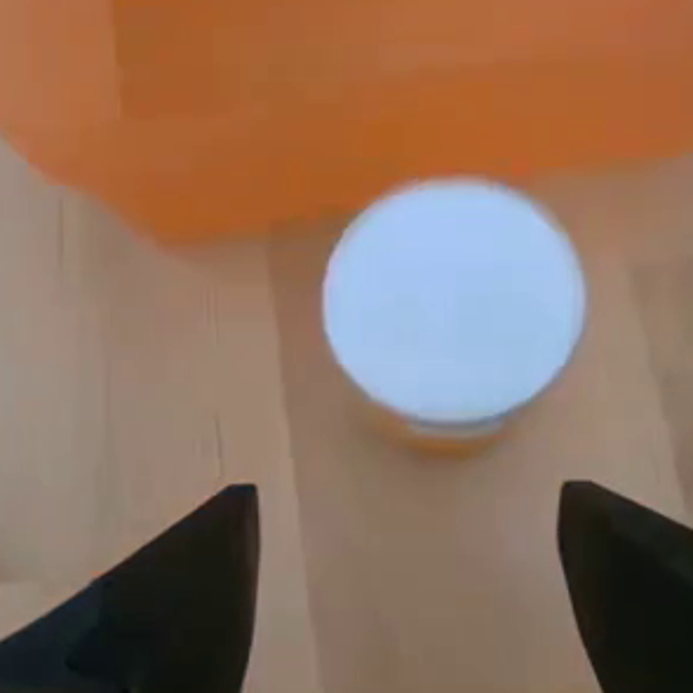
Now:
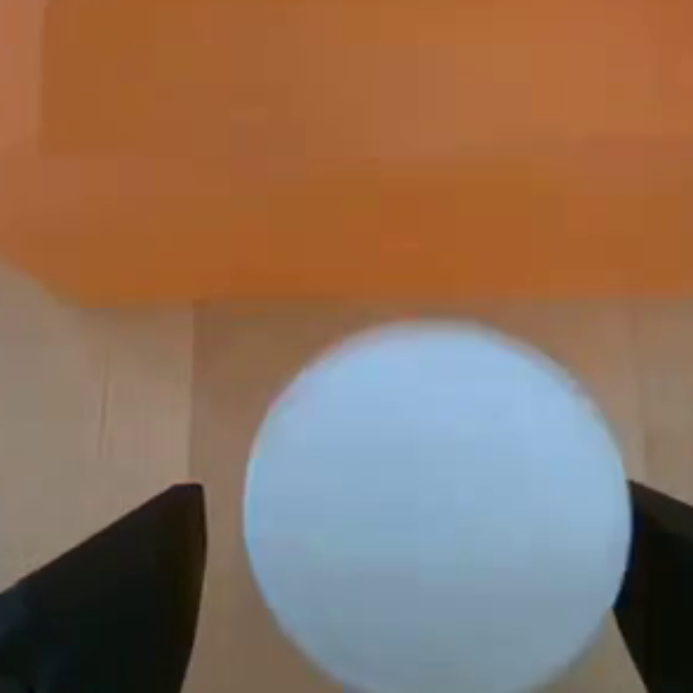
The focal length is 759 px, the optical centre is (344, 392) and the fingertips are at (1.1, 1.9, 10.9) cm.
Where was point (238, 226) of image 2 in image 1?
[293, 155]
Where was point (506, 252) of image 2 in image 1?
[498, 141]
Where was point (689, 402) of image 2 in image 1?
[668, 240]
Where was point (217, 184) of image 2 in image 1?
[276, 122]
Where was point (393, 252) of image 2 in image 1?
[412, 157]
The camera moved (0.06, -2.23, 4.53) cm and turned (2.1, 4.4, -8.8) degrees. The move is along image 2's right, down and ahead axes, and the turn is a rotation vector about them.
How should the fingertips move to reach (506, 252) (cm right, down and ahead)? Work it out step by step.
Match in image 1: (498, 141)
Lens distortion: small
With the camera's turn undone = (498, 141) rotated by (-2.1, -4.4, 8.8) degrees = (470, 196)
Parallax in y = 196 - 252 = -56 px
Pixels from centre = 196 - 392 = -196 px
Depth = (focal length * move down - pixels from centre * move ahead) / parallax = (759 * (-2.23) - (-196) * 4.53) / (-56) = (-1692.57 - (-887.88)) / (-56) = -804.69 / (-56) = 14.4 cm
Right of the camera = (x - centre x) * depth / focal length = (506 - 344) * 14.4 / 759 = 3.1 cm
Down from the camera = (y - centre y) * depth / focal length = (252 - 392) * 14.4 / 759 = -2.7 cm
Offset = (right, down, depth) - fingertips = (3.1, -2.7, 14.4) - (1.1, 1.9, 10.9) = (2.0, -4.6, 3.5) cm
If I closed now, would that point be between the fingertips? no
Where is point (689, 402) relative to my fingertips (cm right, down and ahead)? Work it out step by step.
Match in image 1: (668, 240)
Lens distortion: small
With the camera's turn undone = (668, 240) rotated by (-2.1, -4.4, 8.8) degrees = (616, 318)
Parallax in y = 318 - 402 = -84 px
Pixels from centre = 318 - 392 = -74 px
Depth = (focal length * move down - pixels from centre * move ahead) / parallax = (759 * (-2.23) - (-74) * 4.53) / (-84) = (-1692.57 - (-335.22)) / (-84) = -1357.35 / (-84) = 16.2 cm
Right of the camera = (x - centre x) * depth / focal length = (689 - 344) * 16.2 / 759 = 7.4 cm
Down from the camera = (y - centre y) * depth / focal length = (402 - 392) * 16.2 / 759 = 0.2 cm
Offset = (right, down, depth) - fingertips = (7.4, 0.2, 16.2) - (1.1, 1.9, 10.9) = (6.3, -1.7, 5.3) cm
If I closed now, would that point be between the fingertips? no
